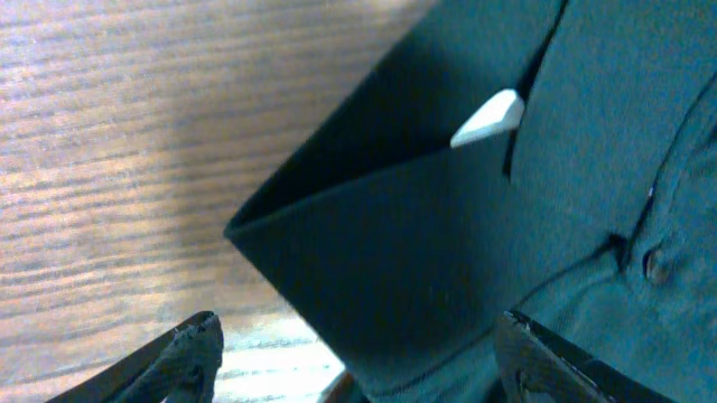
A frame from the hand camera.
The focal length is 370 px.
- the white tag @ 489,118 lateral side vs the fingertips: right
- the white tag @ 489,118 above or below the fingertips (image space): above
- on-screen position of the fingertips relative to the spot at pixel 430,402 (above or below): above
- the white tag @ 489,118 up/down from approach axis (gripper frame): 1.7 inches up
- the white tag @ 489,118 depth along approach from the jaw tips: 2.2 inches
